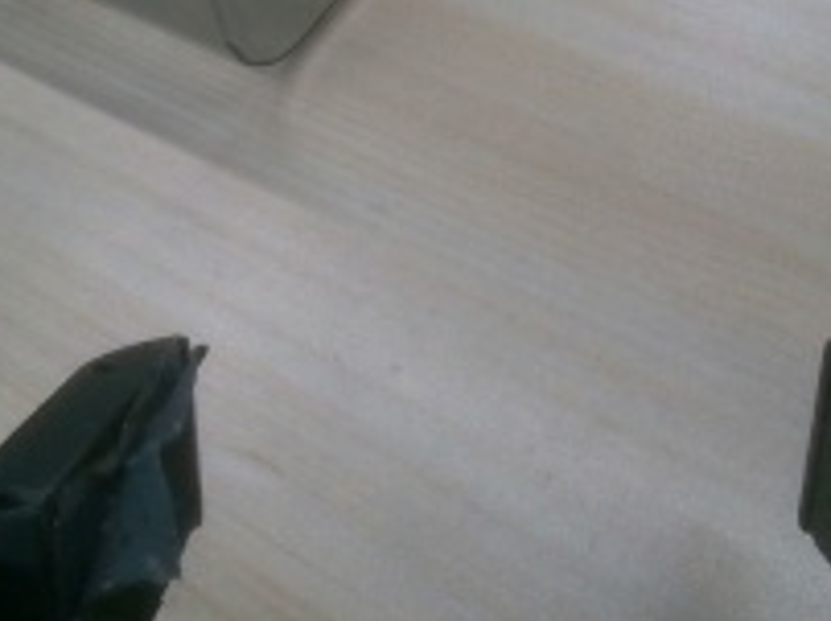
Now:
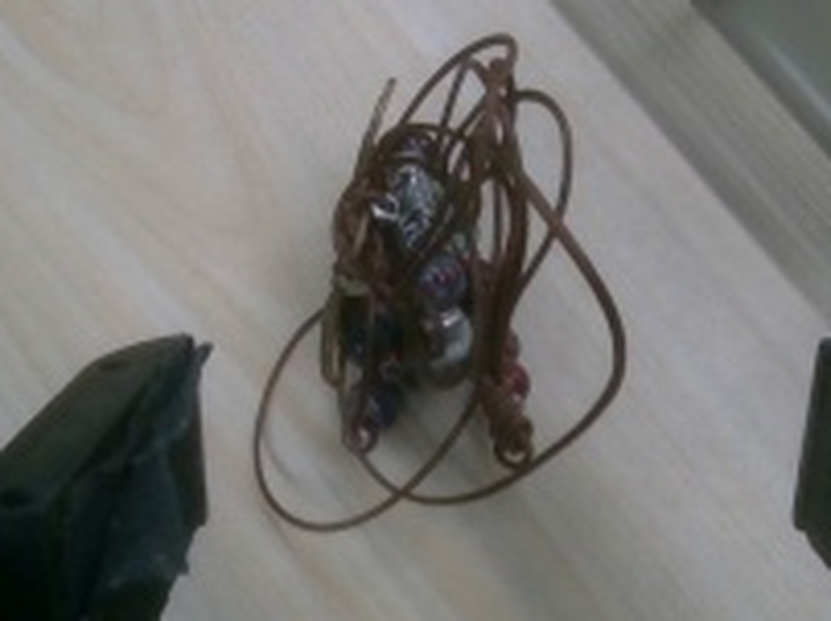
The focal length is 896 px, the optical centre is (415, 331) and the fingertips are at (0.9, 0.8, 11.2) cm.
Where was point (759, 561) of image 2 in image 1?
[216, 404]
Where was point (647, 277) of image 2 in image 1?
[37, 193]
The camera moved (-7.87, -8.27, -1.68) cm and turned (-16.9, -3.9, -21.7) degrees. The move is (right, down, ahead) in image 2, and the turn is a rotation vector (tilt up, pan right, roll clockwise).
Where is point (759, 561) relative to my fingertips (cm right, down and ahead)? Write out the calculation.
In image 1: (216, 404)
Lens distortion: small
With the camera's turn undone = (216, 404) rotated by (16.9, 3.9, 21.7) degrees = (310, 74)
Disparity in y = 74 - 561 = -487 px
Pixels from centre = 74 - 331 = -257 px
Depth = (focal length * move down - pixels from centre * move ahead) / disparity = (896 * (-8.27) - (-257) * (-1.68)) / (-487) = (-7409.92 - 431.76) / (-487) = -7841.68 / (-487) = 16.1 cm
Right of the camera = (x - centre x) * depth / focal length = (759 - 415) * 16.1 / 896 = 6.2 cm
Down from the camera = (y - centre y) * depth / focal length = (561 - 331) * 16.1 / 896 = 4.1 cm
From the fingertips = (right, down, depth) - fingertips = (6.2, 4.1, 16.1) - (0.9, 0.8, 11.2) = (5.3, 3.3, 4.9) cm
Between the fingers? no
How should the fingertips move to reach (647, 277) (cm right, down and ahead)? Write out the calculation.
In image 1: (37, 193)
Lens distortion: small
With the camera's turn undone = (37, 193) rotated by (16.9, 3.9, 21.7) degrees = (203, -223)
Disparity in y = -223 - 277 = -500 px
Pixels from centre = -223 - 331 = -554 px
Depth = (focal length * move down - pixels from centre * move ahead) / disparity = (896 * (-8.27) - (-554) * (-1.68)) / (-500) = (-7409.92 - 930.72) / (-500) = -8340.64 / (-500) = 16.7 cm
Right of the camera = (x - centre x) * depth / focal length = (647 - 415) * 16.7 / 896 = 4.3 cm
Down from the camera = (y - centre y) * depth / focal length = (277 - 331) * 16.7 / 896 = -1.0 cm
From the fingertips = (right, down, depth) - fingertips = (4.3, -1.0, 16.7) - (0.9, 0.8, 11.2) = (3.4, -1.8, 5.5) cm
Between the fingers? no
